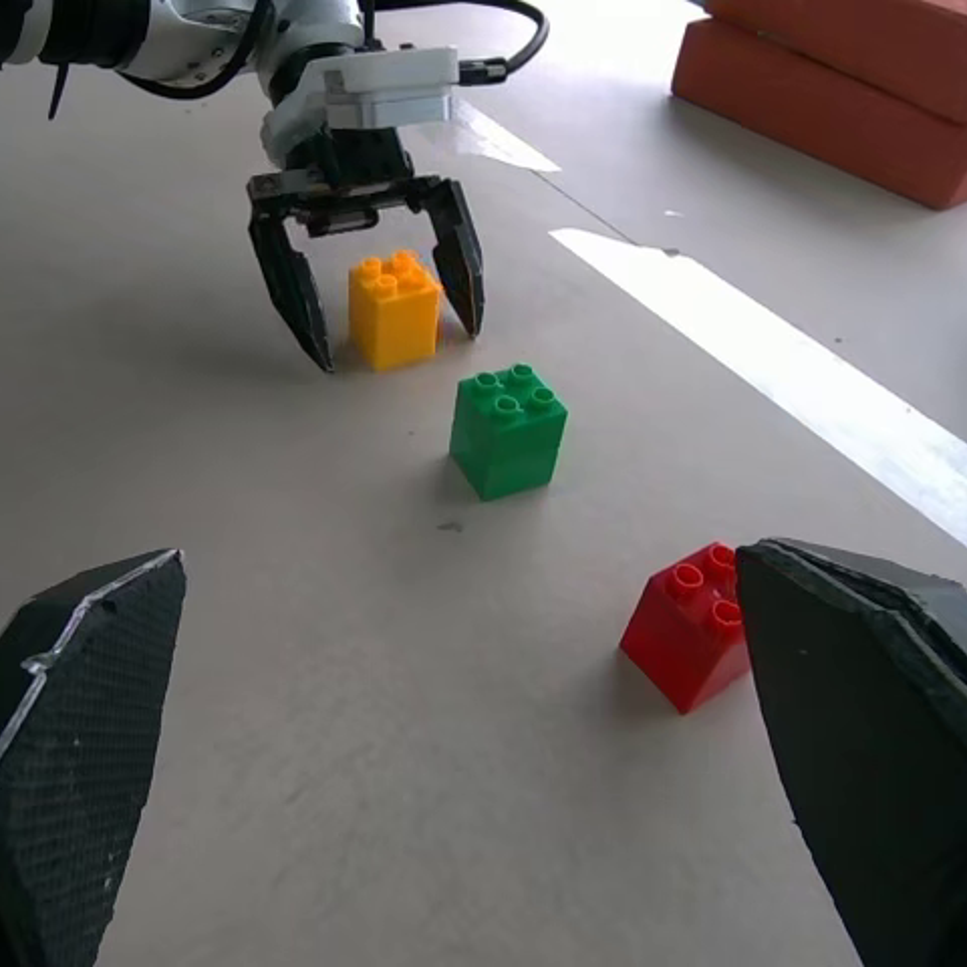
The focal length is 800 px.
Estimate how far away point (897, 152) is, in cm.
52.7
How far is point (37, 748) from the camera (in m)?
0.06
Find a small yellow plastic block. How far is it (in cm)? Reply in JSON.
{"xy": [395, 297], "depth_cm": 33.8}
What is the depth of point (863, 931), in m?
0.07
